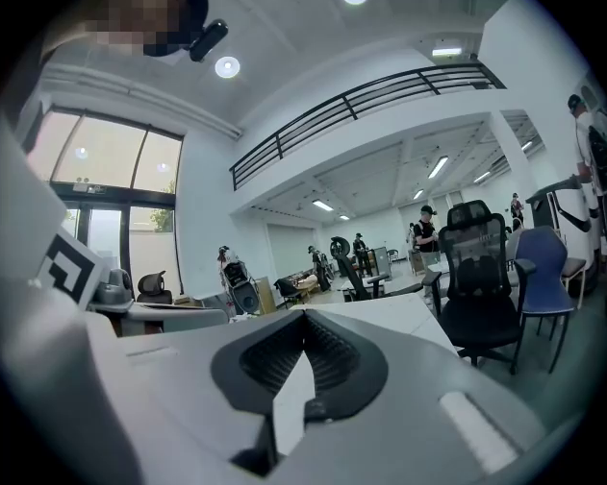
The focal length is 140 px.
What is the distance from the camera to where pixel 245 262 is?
3.29 metres

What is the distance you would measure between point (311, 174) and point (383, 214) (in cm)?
368.0

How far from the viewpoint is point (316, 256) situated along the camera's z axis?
14.113ft

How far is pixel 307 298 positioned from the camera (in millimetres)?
4021

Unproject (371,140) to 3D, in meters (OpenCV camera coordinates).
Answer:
(0.909, -1.355, 1.581)

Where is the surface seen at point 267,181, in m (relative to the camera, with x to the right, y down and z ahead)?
(-0.654, -1.110, 2.499)

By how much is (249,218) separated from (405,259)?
5.19 meters

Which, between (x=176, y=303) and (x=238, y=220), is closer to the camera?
(x=176, y=303)

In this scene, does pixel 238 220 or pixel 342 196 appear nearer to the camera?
pixel 238 220

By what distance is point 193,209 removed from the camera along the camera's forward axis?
2481mm

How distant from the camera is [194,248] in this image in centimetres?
239.7

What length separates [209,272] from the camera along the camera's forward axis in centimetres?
253.4

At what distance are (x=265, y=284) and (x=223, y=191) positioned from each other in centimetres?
249.6

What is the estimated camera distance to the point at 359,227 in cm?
520.6

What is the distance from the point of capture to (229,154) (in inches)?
131.63

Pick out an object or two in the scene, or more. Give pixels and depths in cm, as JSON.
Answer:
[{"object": "table", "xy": [405, 308], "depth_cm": 49.1}]

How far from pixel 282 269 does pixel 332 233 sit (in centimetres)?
245.5

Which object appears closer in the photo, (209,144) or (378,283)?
(378,283)
